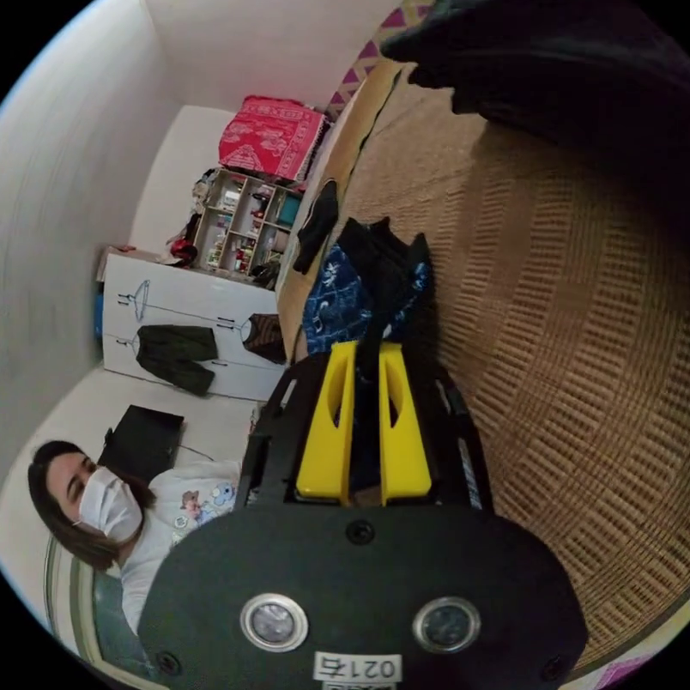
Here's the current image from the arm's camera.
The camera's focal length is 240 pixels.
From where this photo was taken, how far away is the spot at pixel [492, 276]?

Approximately 18.4 cm

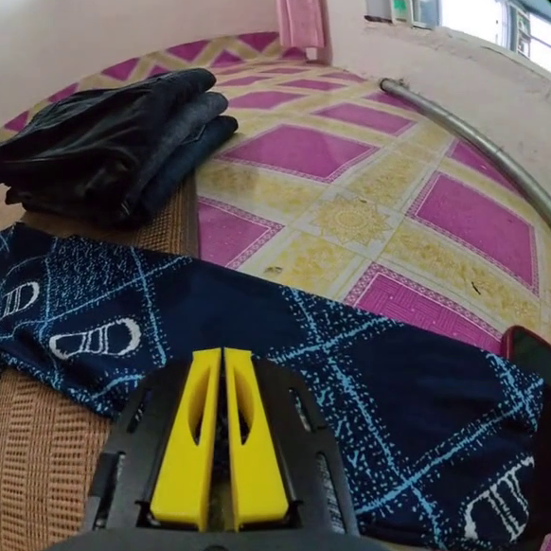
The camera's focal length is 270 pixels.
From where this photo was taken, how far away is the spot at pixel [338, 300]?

Approximately 21.6 cm

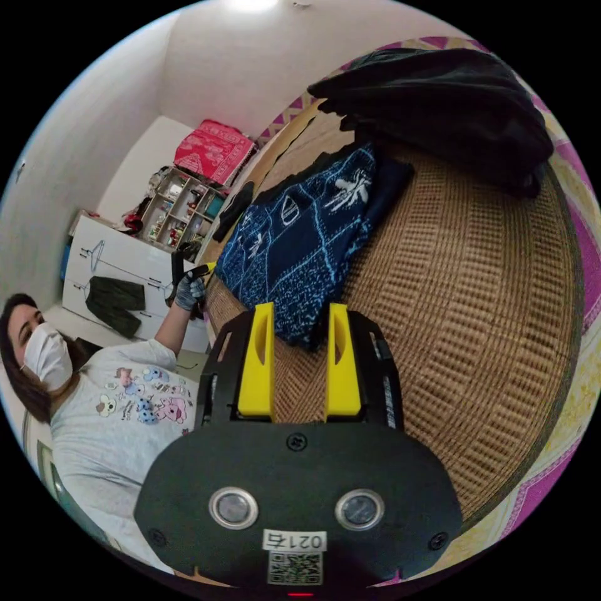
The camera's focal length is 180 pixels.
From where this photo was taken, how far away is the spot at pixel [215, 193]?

Approximately 232.1 cm

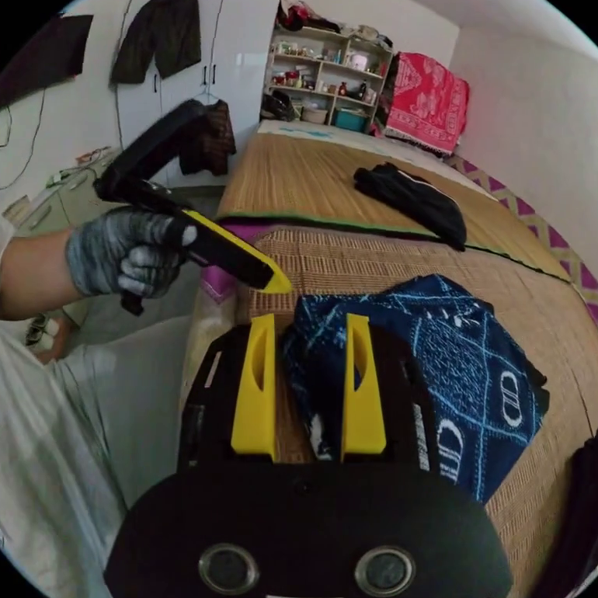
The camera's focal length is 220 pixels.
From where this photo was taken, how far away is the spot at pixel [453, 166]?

Approximately 186.8 cm

